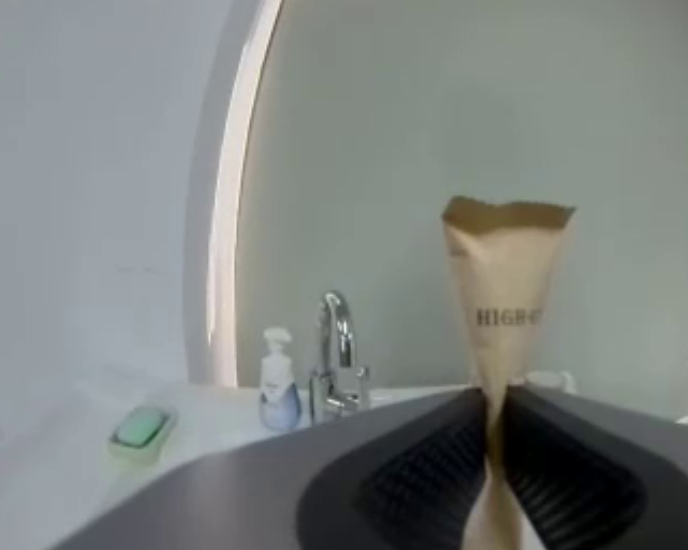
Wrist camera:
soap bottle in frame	Yes
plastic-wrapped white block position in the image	Can't see any plastic-wrapped white block
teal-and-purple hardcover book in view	No
